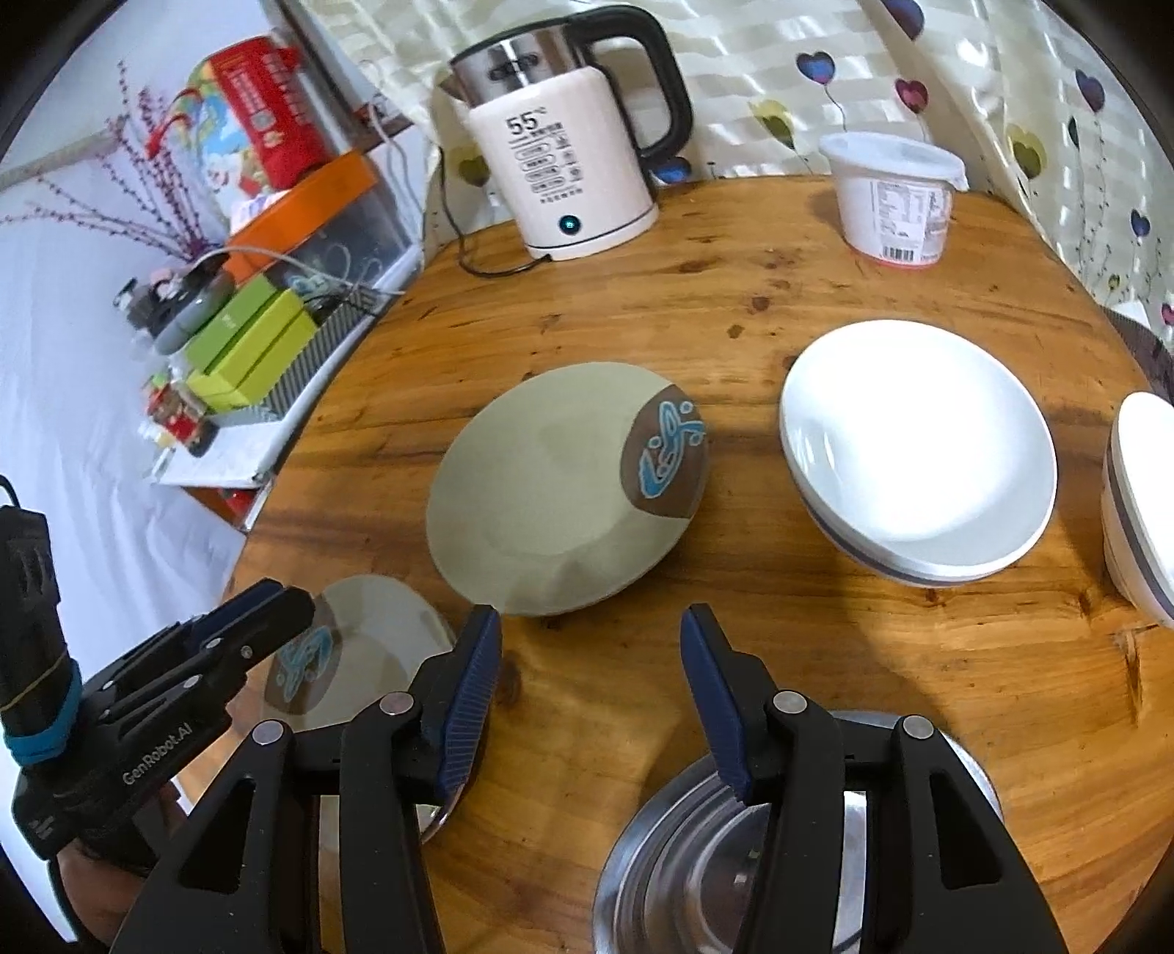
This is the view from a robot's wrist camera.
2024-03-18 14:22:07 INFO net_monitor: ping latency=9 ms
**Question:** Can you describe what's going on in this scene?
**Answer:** Two black grippers, one of them held by a hand, are over a table with plates, bowls and a round metal dish on it. A white kettle and a lidded tub stand towards the back, in front of a pale cloth with heart-shaped balloons on it. Off to the left, a white surface holds boxes and other odds and ends.

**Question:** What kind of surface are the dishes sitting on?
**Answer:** They are on a brown wooden table with visible grain and knots.

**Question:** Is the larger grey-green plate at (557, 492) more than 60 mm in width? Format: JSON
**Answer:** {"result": true}

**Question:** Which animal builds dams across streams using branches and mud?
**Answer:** Beavers build dams across streams with branches and mud.

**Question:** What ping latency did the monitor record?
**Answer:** The recorded ping latency was 9 ms.

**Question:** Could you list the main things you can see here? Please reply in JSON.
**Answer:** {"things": ["electric kettle", "lidded plastic tub", "grey-green plates", "white bowls", "round shiny metal dish", "black grippers", "green boxes", "orange-lidded storage box", "red bag", "patterned curtain"]}

